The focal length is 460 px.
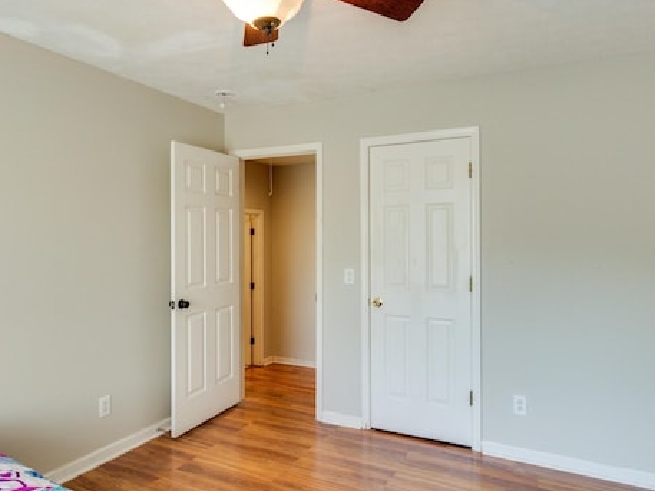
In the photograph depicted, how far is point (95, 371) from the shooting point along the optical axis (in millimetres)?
2811

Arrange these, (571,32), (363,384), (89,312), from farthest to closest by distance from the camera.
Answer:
(363,384) > (89,312) > (571,32)

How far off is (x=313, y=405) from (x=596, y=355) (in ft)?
7.11

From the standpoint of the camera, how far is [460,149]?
3.01m

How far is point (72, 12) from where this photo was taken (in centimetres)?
211

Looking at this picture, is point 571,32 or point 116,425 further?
point 116,425

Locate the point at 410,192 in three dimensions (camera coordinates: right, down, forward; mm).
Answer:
(576, -367, 3176)

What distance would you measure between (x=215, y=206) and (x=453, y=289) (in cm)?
185

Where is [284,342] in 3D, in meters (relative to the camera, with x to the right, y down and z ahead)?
(-0.49, 1.12, 5.30)

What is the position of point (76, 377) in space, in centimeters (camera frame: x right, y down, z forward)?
(-146, 77, 270)

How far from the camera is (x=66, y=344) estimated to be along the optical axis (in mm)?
2646

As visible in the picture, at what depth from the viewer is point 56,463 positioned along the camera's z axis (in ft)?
8.51

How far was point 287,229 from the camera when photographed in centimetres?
526

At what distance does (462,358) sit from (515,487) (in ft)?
2.55

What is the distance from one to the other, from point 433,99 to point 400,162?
0.46m

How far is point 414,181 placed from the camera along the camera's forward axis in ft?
10.4

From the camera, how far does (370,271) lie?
3.32 metres

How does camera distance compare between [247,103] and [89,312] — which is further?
[247,103]

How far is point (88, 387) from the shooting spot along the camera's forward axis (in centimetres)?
277

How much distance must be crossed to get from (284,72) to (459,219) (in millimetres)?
1460

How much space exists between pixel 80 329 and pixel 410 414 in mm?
2198

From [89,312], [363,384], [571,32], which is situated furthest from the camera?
[363,384]

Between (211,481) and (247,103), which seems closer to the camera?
(211,481)
